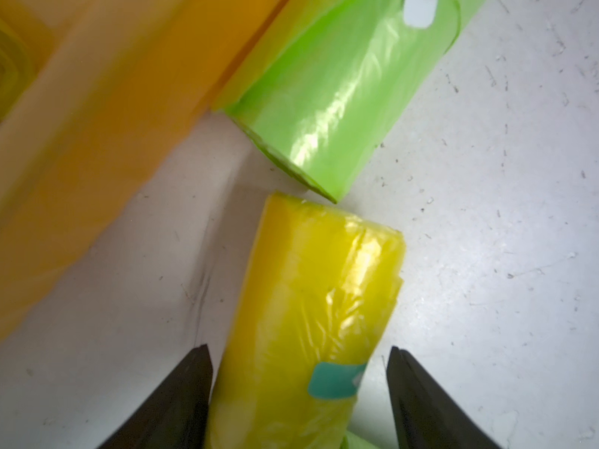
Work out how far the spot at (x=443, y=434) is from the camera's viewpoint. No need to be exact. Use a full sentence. The distance between the lens and the spot at (x=443, y=434) is 61 millimeters.
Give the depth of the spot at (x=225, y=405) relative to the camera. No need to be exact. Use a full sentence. Measured from the camera, the spot at (x=225, y=405) is 79 millimeters away.
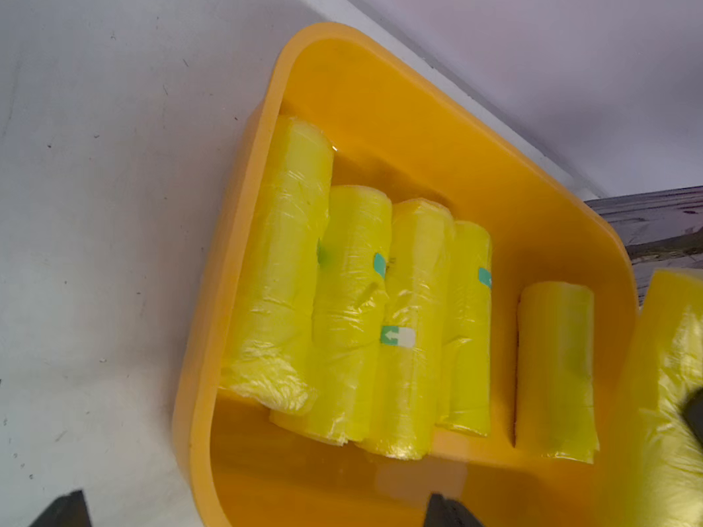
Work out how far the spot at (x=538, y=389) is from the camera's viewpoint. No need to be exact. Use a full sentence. The distance between the lens and the spot at (x=538, y=389) is 371 millimeters.
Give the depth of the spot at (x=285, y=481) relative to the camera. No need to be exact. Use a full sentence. Measured from the camera, the spot at (x=285, y=481) is 242 millimeters away.
